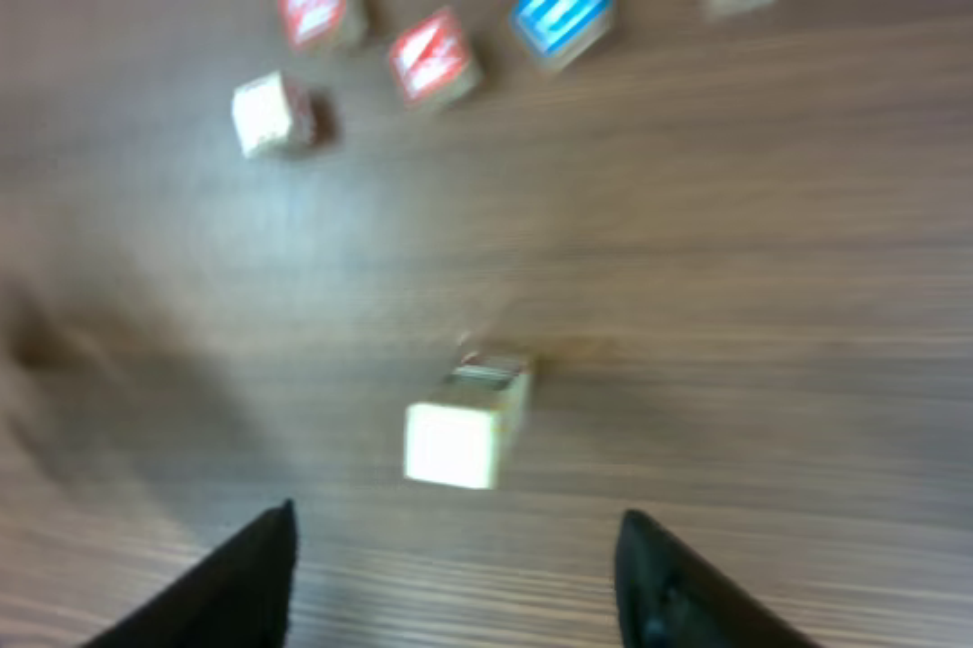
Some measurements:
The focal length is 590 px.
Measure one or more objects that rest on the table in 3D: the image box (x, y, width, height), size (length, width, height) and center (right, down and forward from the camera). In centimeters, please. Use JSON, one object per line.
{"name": "red and white block", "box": [389, 7, 94, 101], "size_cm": [4.0, 3.7, 2.9], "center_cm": [-2.5, -13.3, 30.2]}
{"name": "white block", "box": [232, 72, 83, 86], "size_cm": [3.6, 3.6, 2.9], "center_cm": [-11.9, -11.6, 32.4]}

